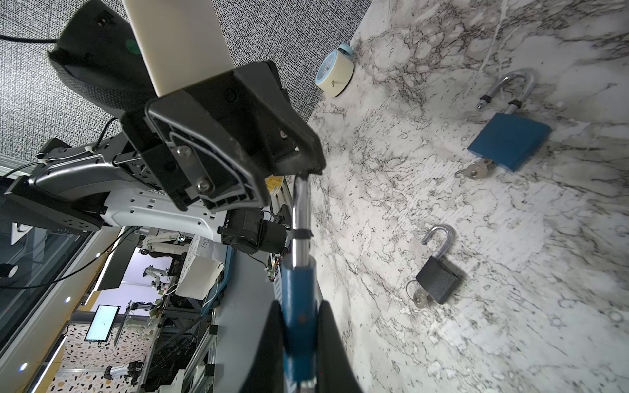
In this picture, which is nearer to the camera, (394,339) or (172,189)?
(172,189)

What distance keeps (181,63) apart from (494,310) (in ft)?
0.907

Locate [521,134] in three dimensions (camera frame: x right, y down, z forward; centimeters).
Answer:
(18.3, -4.3, 18.5)

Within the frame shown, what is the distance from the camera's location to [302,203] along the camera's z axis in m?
0.082

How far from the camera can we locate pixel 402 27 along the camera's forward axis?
1.305 feet

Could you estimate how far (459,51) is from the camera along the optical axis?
0.918ft

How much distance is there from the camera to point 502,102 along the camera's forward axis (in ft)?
0.719

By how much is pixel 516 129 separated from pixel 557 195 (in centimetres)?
5.8

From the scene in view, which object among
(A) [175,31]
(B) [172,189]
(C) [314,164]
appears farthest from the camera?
(B) [172,189]

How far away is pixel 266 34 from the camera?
0.581 metres

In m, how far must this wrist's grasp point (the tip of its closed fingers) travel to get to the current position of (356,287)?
0.230

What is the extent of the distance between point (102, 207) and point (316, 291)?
0.424m

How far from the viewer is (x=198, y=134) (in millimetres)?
102

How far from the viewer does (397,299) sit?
24.6cm

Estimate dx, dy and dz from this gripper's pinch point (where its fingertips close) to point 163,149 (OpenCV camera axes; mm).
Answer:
(-80, -72, 32)

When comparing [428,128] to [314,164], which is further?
[428,128]

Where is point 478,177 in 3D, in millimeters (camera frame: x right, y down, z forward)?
(166, -9, 210)

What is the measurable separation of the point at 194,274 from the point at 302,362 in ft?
2.948

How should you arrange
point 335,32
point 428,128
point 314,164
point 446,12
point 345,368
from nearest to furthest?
1. point 345,368
2. point 314,164
3. point 428,128
4. point 446,12
5. point 335,32

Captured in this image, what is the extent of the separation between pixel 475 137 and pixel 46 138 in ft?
2.997

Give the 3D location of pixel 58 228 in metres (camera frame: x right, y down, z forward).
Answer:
(-0.390, 0.060, 0.347)

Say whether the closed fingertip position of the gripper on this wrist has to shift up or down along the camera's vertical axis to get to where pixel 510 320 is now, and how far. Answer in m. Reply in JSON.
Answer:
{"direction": "down", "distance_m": 0.043}

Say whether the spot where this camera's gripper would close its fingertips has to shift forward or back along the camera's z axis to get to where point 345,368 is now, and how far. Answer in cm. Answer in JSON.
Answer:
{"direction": "back", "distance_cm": 3.4}

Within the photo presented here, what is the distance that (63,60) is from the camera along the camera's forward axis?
0.482ft

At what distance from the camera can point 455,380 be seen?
7.15 inches

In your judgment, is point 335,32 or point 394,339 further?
point 335,32

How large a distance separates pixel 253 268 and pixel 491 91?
61.4 centimetres
